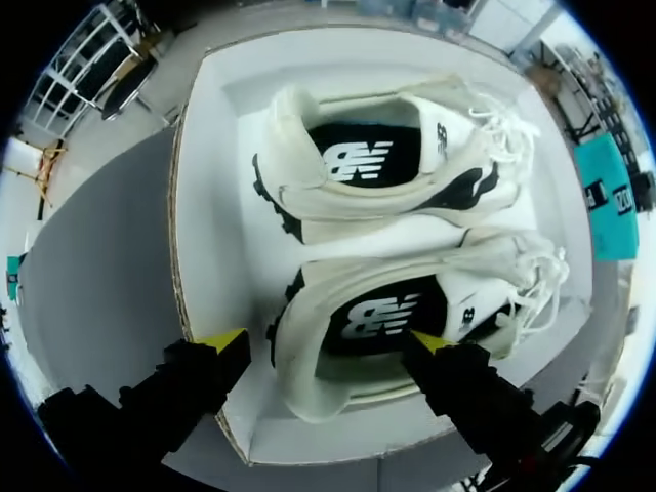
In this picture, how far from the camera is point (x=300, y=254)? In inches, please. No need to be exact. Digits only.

7

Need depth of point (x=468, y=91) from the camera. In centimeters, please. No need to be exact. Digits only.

9

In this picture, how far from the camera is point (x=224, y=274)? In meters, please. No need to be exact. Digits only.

0.13

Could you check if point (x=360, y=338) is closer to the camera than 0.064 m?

no

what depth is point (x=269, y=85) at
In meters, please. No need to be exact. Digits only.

0.15

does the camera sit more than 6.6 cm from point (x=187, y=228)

yes

